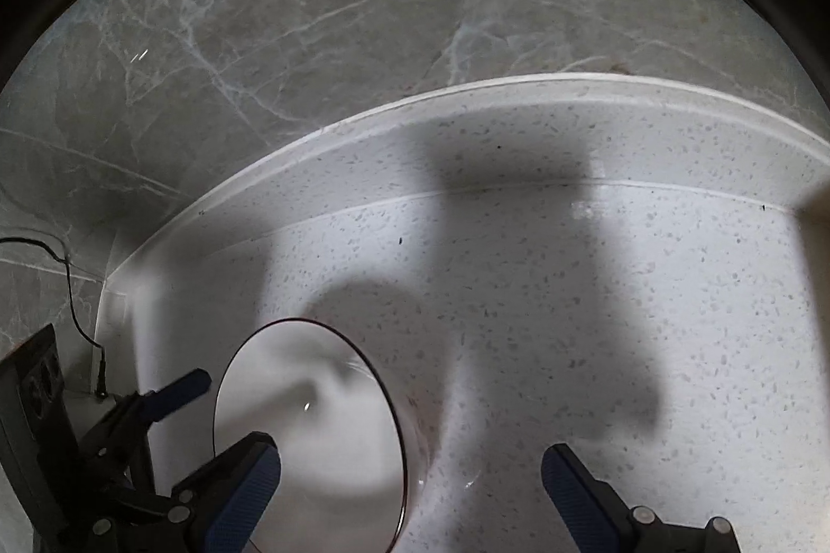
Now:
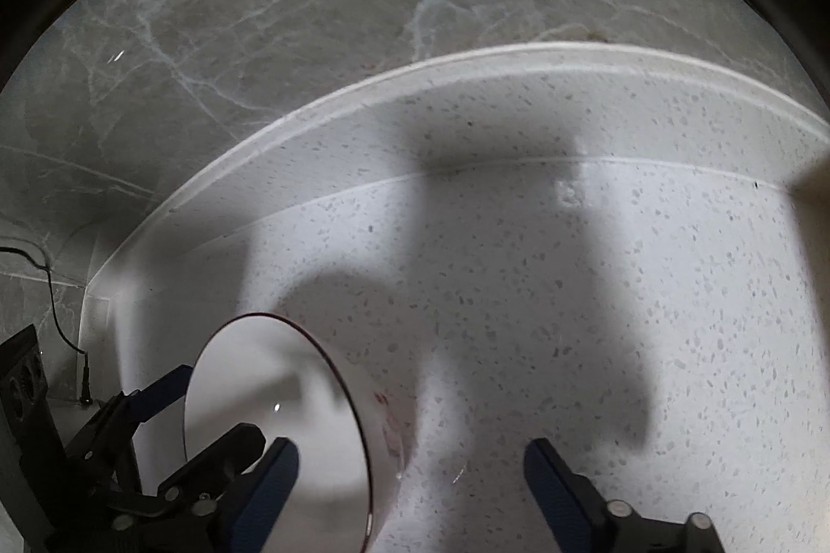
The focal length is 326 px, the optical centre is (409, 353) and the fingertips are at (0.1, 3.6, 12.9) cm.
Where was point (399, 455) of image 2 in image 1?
[426, 456]
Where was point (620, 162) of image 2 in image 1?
[636, 186]
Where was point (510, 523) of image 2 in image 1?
[524, 522]
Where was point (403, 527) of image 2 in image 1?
[422, 525]
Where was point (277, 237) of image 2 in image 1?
[306, 243]
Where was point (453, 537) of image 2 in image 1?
[470, 535]
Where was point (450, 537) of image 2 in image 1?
[466, 535]
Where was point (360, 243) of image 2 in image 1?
[390, 254]
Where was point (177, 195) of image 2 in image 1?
[207, 197]
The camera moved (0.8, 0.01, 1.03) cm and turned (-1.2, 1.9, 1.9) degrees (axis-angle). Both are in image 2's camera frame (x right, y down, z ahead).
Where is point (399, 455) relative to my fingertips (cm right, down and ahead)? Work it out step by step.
Match in image 1: (426, 456)
Lens distortion: small
Without the rotation = (426, 456) rotated by (1.2, -1.9, -1.9) degrees = (418, 448)
Disparity in x = 418 − 399 = 19 px
Pixels from centre = 418 − 409 = 9 px
Depth = (focal length × move right − pixels from centre × move ahead) / disparity = (326 × 0.8 − 9 × 1.03) / 19 = (260.8 − 9.27) / 19 = 251.53 / 19 = 13.2 cm
Right of the camera = (x − centre x) × depth / focal length = (399 − 409) × 13.2 / 326 = -0.4 cm
Down from the camera = (y − centre y) × depth / focal length = (455 − 353) × 13.2 / 326 = 4.1 cm
From the fingertips = (right, down, depth) − fingertips = (-0.4, 4.1, 13.2) − (0.1, 3.6, 12.9) = (-0.5, 0.5, 0.3) cm
Would closing now pinch that exact spot? yes
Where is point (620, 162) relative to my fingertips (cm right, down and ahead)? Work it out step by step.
Match in image 1: (636, 186)
Lens distortion: too large to triangulate
Depth by eye ≈ 11.8 cm
Right of the camera ≈ 10.7 cm
Down from the camera ≈ -9.7 cm
From the fingertips = (right, down, depth) − fingertips = (10.7, -9.7, 11.8) − (0.1, 3.6, 12.9) = (10.6, -13.3, -1.1) cm
Would closing now pinch that exact spot? no
